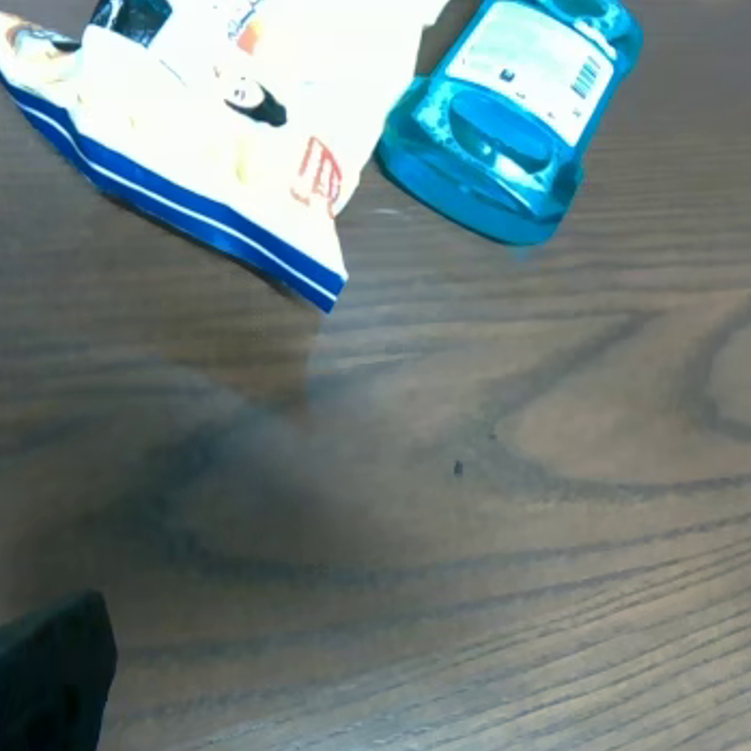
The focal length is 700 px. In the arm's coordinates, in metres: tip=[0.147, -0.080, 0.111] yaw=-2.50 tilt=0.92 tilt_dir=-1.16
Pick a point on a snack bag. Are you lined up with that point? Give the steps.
Snack bag: at (214, 102)
Where the gripper would land, going straight down: (317, 671)
Gap right in the picture ≈ -0.050 m
Gap up in the picture ≈ 0.152 m
Picture right, in the arm's axes = (cos(yaw), sin(yaw)) = (cos(-2.50), sin(-2.50)) = (-0.801, -0.598)
Picture up, in the arm's axes = (-sin(yaw), cos(yaw)) = (0.598, -0.801)
Move = gap right × picture right + gap up × picture up = -0.050 × (-0.801, -0.598) + 0.152 × (0.598, -0.801) = (0.131, -0.092) m
New position = tip + move = (0.147, -0.080) + (0.131, -0.092) = (0.278, -0.172) m
Distance to move = √(0.131² + (-0.092)²) = 0.160 m
Lined up (within 0.02 m)? 0.160 ≥ 0.02, so no
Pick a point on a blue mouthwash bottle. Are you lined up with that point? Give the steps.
Blue mouthwash bottle: at (491, 123)
Where the gripper would land, going straight down: (317, 671)
Gap right in the picture ≈ 0.044 m
Gap up in the picture ≈ 0.188 m
Picture right, in the arm's axes = (cos(yaw), sin(yaw)) = (cos(-2.50), sin(-2.50)) = (-0.801, -0.598)
Picture up, in the arm's axes = (-sin(yaw), cos(yaw)) = (0.598, -0.801)
Move = gap right × picture right + gap up × picture up = 0.044 × (-0.801, -0.598) + 0.188 × (0.598, -0.801) = (0.077, -0.177) m
New position = tip + move = (0.147, -0.080) + (0.077, -0.177) = (0.224, -0.257) m
Distance to move = √(0.077² + (-0.177)²) = 0.193 m
Lined up (within 0.02 m)? 0.193 ≥ 0.02, so no
